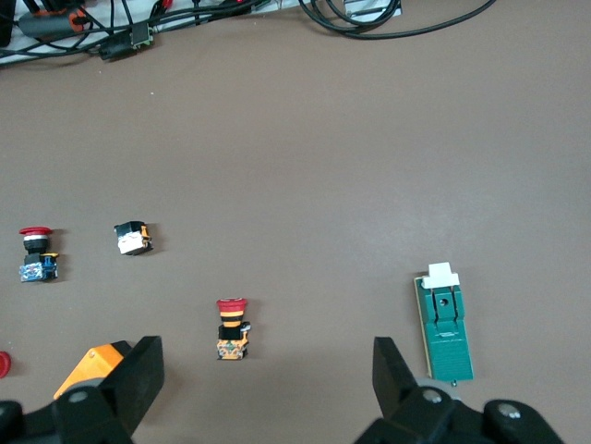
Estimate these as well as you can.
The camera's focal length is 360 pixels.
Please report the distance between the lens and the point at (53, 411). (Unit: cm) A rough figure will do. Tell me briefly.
I'd say 10 cm.
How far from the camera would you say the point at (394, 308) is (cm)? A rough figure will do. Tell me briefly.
Depth: 45 cm.
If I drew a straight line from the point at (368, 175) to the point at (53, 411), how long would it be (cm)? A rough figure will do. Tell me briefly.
It's about 43 cm.
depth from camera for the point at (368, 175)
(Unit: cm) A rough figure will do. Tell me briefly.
The point at (368, 175) sits about 48 cm away.
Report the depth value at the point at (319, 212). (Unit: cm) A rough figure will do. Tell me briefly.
Roughly 48 cm.
